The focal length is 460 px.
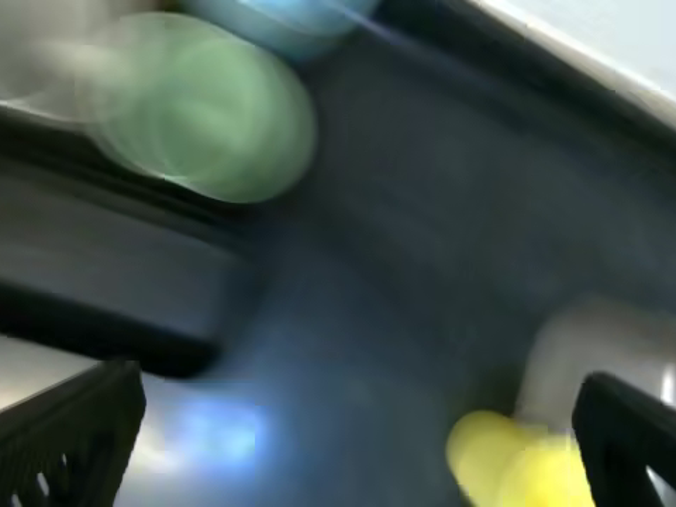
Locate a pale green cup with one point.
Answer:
(206, 120)

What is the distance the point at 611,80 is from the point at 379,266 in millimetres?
223

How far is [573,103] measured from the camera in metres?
0.36

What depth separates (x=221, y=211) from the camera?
29.3cm

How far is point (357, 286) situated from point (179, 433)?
0.15 m

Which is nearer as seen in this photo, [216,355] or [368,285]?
[216,355]

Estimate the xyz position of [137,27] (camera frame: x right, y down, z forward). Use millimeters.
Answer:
(-120, -135, 271)

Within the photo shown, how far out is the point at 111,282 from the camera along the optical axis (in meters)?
0.27

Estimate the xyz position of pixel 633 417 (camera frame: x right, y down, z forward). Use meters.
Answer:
(0.048, 0.027, 0.074)

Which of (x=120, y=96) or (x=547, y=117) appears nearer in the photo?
(x=120, y=96)

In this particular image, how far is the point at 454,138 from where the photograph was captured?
13.85 inches

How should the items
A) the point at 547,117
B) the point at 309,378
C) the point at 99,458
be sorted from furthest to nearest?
the point at 547,117 → the point at 309,378 → the point at 99,458

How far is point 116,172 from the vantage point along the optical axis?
0.27 metres

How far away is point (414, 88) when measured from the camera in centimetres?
34.2

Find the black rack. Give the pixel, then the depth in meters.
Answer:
[49, 304], 0.259 meters

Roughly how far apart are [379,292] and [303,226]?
0.236ft

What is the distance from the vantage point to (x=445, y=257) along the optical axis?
1.129 feet

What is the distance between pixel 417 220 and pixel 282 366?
14.3cm

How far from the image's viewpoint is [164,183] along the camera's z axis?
277mm
